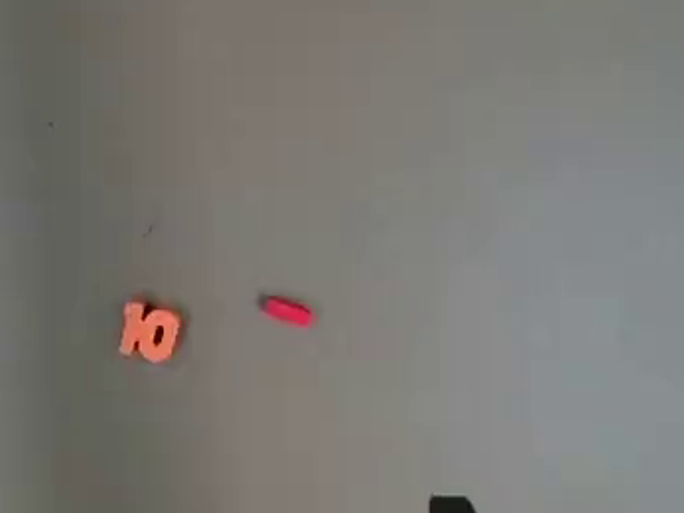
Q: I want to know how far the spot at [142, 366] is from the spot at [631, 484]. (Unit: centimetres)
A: My estimate is 37.5 centimetres.
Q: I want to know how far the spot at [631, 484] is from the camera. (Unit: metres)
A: 0.603 metres.
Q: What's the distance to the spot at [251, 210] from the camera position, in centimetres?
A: 52.8 centimetres, roughly.
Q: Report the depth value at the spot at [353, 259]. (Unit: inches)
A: 21.4 inches from the camera.
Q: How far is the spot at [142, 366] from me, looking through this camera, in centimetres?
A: That's 53.6 centimetres.
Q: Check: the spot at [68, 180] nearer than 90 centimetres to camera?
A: yes
